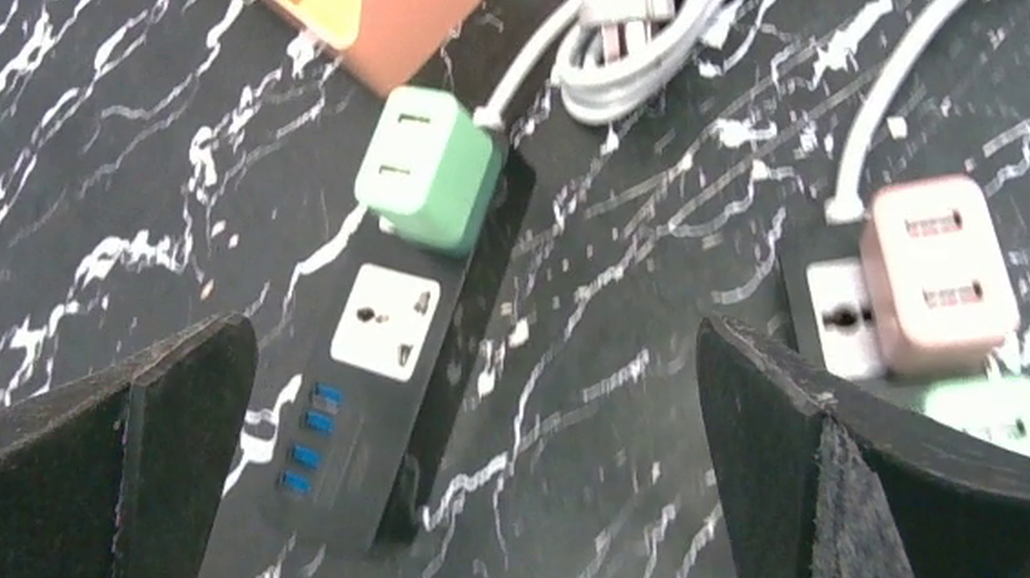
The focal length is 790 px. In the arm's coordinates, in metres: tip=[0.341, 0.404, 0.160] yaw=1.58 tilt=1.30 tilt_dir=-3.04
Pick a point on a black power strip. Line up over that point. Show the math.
Black power strip: at (453, 340)
Spot straight below the gripper: (620, 443)
Error right in the image ≈ -0.052 m
Error up in the image ≈ 0.035 m
Image right, in the arm's axes = (cos(yaw), sin(yaw)) = (cos(1.58), sin(1.58)) = (-0.009, 1.000)
Image up, in the arm's axes = (-sin(yaw), cos(yaw)) = (-1.000, -0.009)
Move = error right × image right + error up × image up = -0.052 × (-0.009, 1.000) + 0.035 × (-1.000, -0.009) = (-0.035, -0.052) m
New position = tip + move = (0.341, 0.404) + (-0.035, -0.052) = (0.306, 0.352) m
Length of the move = √((-0.035)² + (-0.052)²) = 0.063 m
Lined up to begin with (within 0.02 m)? 0.063 ≥ 0.02, so no
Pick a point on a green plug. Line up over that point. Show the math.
Green plug: at (427, 166)
Spot straight below the gripper: (620, 443)
Error right in the image ≈ -0.038 m
Error up in the image ≈ 0.074 m
Image right, in the arm's axes = (cos(yaw), sin(yaw)) = (cos(1.58), sin(1.58)) = (-0.009, 1.000)
Image up, in the arm's axes = (-sin(yaw), cos(yaw)) = (-1.000, -0.009)
Move = error right × image right + error up × image up = -0.038 × (-0.009, 1.000) + 0.074 × (-1.000, -0.009) = (-0.074, -0.039) m
New position = tip + move = (0.341, 0.404) + (-0.074, -0.039) = (0.267, 0.365) m
Length of the move = √((-0.074)² + (-0.039)²) = 0.084 m
Lined up to begin with (within 0.02 m)? 0.084 ≥ 0.02, so no
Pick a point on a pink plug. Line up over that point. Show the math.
Pink plug: at (932, 270)
Spot straight below the gripper: (620, 443)
Error right in the image ≈ 0.092 m
Error up in the image ≈ 0.023 m
Image right, in the arm's axes = (cos(yaw), sin(yaw)) = (cos(1.58), sin(1.58)) = (-0.009, 1.000)
Image up, in the arm's axes = (-sin(yaw), cos(yaw)) = (-1.000, -0.009)
Move = error right × image right + error up × image up = 0.092 × (-0.009, 1.000) + 0.023 × (-1.000, -0.009) = (-0.024, 0.092) m
New position = tip + move = (0.341, 0.404) + (-0.024, 0.092) = (0.317, 0.496) m
Length of the move = √((-0.024)² + 0.092²) = 0.095 m
Lined up to begin with (within 0.02 m)? 0.095 ≥ 0.02, so no
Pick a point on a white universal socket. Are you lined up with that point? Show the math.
White universal socket: at (385, 321)
Spot straight below the gripper: (620, 443)
Error right in the image ≈ -0.075 m
Error up in the image ≈ 0.043 m
Image right, in the arm's axes = (cos(yaw), sin(yaw)) = (cos(1.58), sin(1.58)) = (-0.009, 1.000)
Image up, in the arm's axes = (-sin(yaw), cos(yaw)) = (-1.000, -0.009)
Move = error right × image right + error up × image up = -0.075 × (-0.009, 1.000) + 0.043 × (-1.000, -0.009) = (-0.042, -0.075) m
New position = tip + move = (0.341, 0.404) + (-0.042, -0.075) = (0.299, 0.329) m
Length of the move = √((-0.042)² + (-0.075)²) = 0.086 m
Lined up (within 0.02 m)? 0.086 ≥ 0.02, so no
